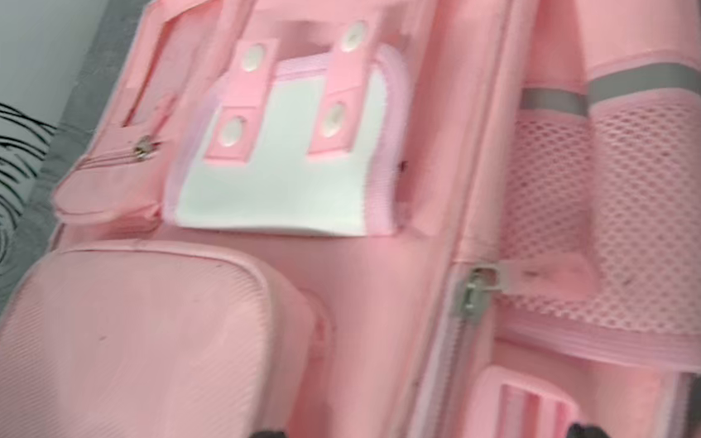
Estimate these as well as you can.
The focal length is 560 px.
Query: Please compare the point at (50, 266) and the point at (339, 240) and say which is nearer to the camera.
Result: The point at (339, 240).
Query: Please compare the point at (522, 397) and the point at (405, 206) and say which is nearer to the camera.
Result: The point at (522, 397).
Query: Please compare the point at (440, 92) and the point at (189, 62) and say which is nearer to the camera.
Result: The point at (440, 92).
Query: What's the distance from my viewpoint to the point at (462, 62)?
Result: 0.198 m.
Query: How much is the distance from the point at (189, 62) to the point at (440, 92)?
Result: 0.179 m.
